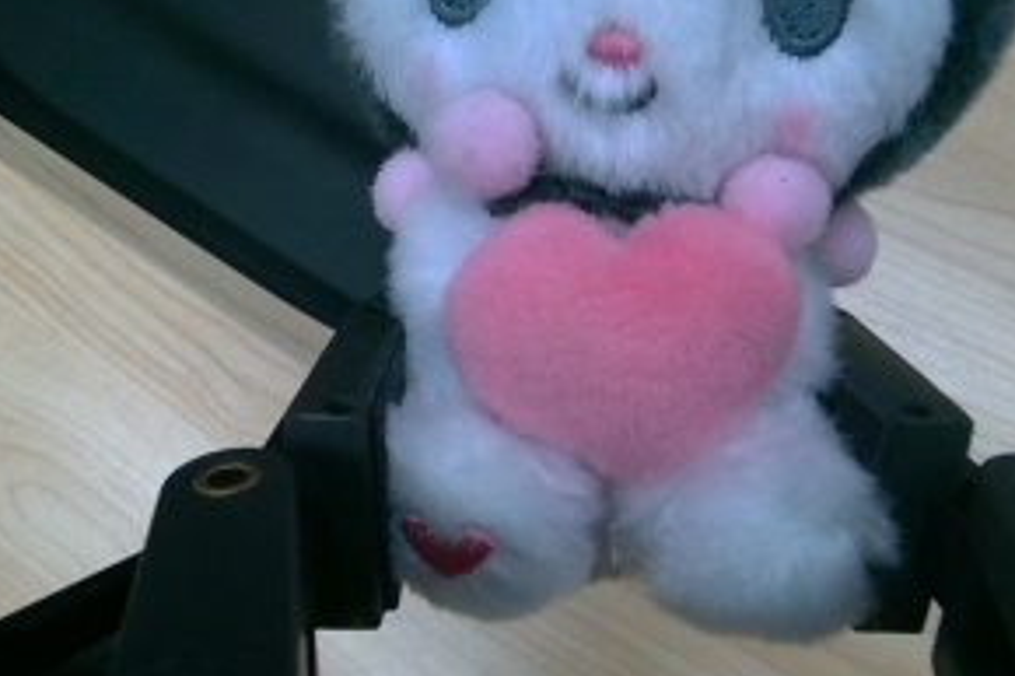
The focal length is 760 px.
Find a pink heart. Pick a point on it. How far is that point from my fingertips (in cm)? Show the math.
Where the fingertips would meet: pixel (590, 366), depth ≈ 11.2 cm
Pink heart: pixel (621, 330), depth ≈ 5.8 cm
Ahead = object depth - fingertip depth = 5.8 - 11.2 = -5.4 cm
Right of the fingertips ≈ -0.2 cm
Down from the fingertips ≈ -0.6 cm
Total distance = √(ahead² + right² + down²) = √((-5.4)² + (-0.2)² + (-0.6)²) = 5.4 cm
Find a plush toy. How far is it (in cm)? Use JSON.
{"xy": [659, 71], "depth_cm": 5.8}
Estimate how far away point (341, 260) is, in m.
0.229
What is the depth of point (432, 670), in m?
0.204
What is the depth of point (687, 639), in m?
0.199
